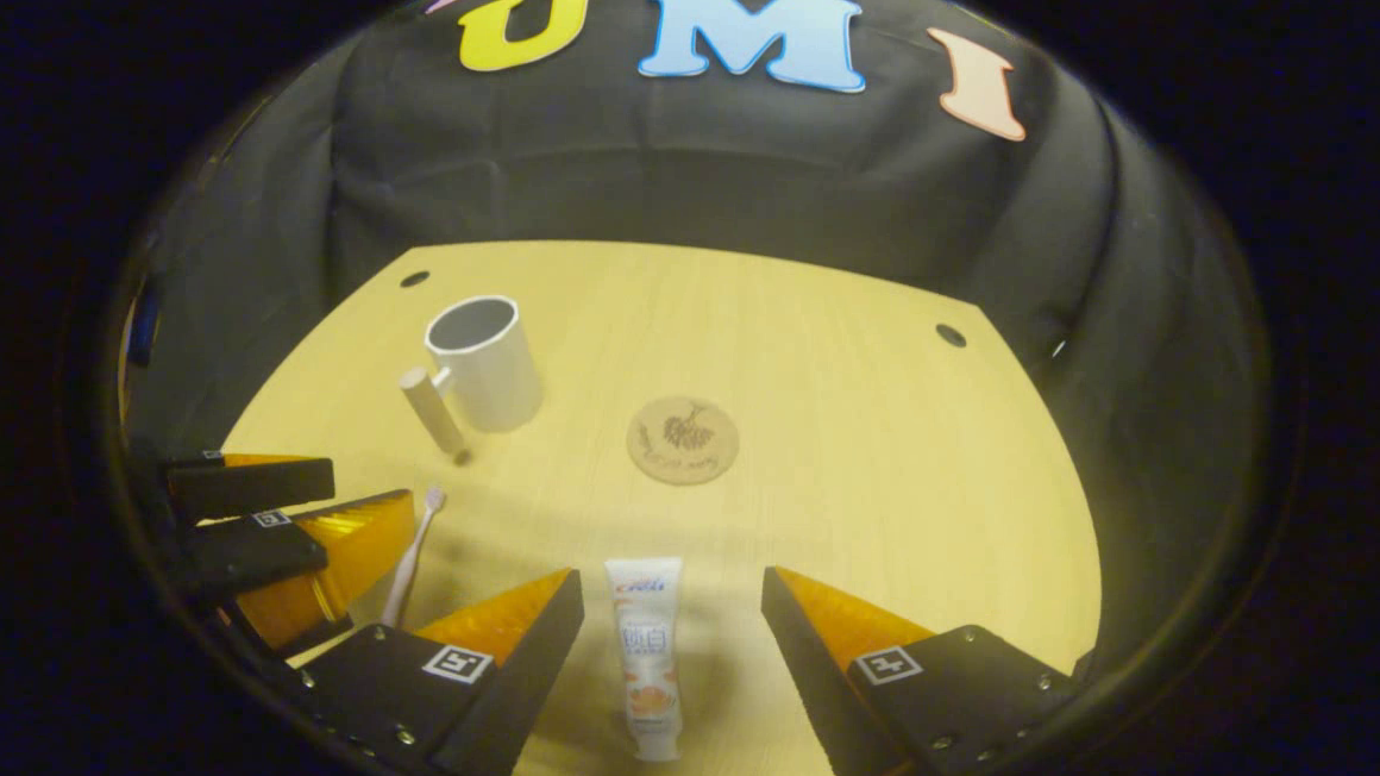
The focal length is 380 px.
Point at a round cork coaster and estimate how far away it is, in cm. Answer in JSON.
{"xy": [683, 433], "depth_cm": 32.8}
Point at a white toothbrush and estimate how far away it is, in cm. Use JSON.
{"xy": [434, 493], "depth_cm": 25.9}
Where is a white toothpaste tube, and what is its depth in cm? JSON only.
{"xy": [640, 645], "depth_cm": 18.3}
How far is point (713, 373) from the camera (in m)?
0.39
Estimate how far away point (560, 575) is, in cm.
13.2
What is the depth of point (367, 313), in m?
0.47
